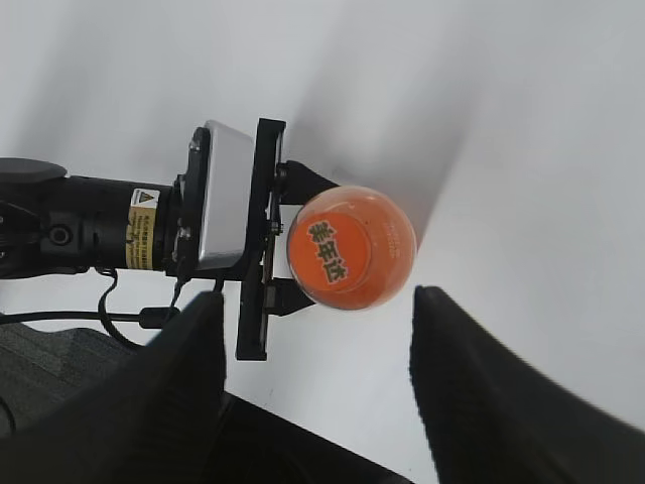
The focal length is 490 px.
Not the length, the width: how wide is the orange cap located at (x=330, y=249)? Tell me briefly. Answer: About 3.0 cm.
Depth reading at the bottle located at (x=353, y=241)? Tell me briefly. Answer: 17.5 cm, roughly.
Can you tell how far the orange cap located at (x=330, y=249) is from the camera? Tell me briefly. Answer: Around 17.5 cm.
